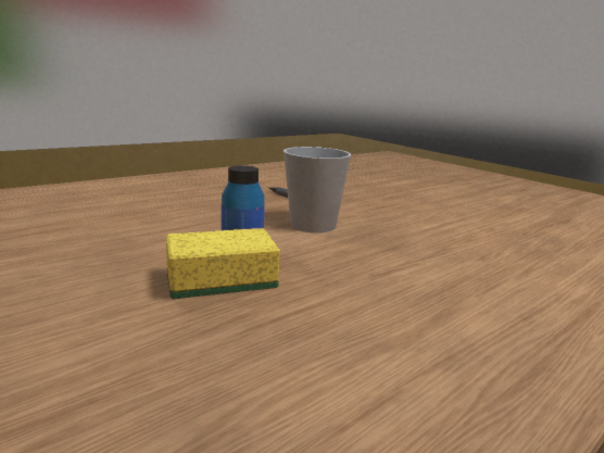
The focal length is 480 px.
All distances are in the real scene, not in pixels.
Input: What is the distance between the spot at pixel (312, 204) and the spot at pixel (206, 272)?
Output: 19.3 cm
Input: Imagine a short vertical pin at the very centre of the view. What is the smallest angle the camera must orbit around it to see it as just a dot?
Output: 72 degrees
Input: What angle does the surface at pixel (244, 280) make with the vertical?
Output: 3 degrees
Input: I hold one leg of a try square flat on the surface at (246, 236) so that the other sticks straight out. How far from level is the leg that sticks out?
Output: 90 degrees
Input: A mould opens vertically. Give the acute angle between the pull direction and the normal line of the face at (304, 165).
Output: 82 degrees
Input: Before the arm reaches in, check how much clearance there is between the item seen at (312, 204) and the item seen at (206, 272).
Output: 10.5 cm
